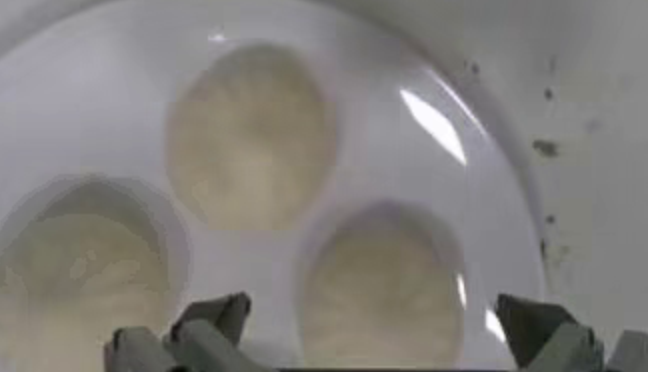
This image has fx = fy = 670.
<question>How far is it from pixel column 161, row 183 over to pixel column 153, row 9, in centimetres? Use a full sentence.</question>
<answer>A string stretched from pixel column 161, row 183 to pixel column 153, row 9 would measure 8.1cm.</answer>
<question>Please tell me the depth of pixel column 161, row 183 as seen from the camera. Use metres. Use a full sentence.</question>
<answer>Looking through the camera, pixel column 161, row 183 is about 0.317m away.</answer>
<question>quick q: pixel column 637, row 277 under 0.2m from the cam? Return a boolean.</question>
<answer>False</answer>
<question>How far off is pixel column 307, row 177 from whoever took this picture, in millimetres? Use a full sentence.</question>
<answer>In this image, the depth of pixel column 307, row 177 is roughly 327mm.</answer>
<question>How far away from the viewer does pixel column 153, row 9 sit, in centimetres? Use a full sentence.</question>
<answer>The camera sees pixel column 153, row 9 at a depth of 30.3cm.</answer>
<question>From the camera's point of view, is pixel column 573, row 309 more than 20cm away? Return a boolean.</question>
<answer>True</answer>
